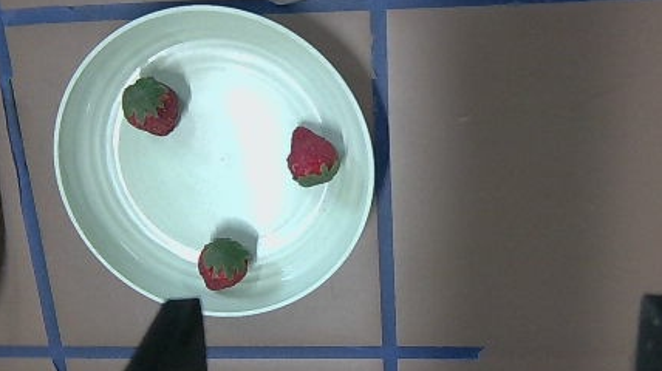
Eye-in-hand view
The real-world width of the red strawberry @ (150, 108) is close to 0.034 meters.
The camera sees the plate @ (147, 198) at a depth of 0.467 meters.
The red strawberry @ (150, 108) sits 0.425 meters from the camera.
